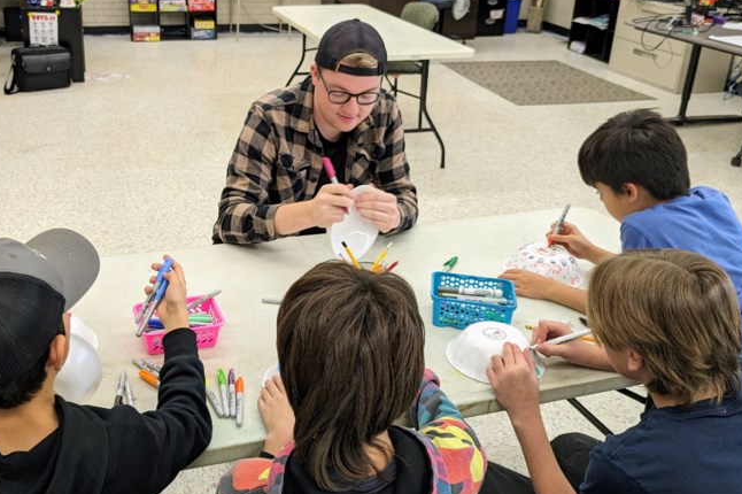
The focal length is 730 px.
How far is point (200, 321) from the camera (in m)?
1.430
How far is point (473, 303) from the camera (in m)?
1.524
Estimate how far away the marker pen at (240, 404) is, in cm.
128.6
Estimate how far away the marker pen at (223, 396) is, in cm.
129.7
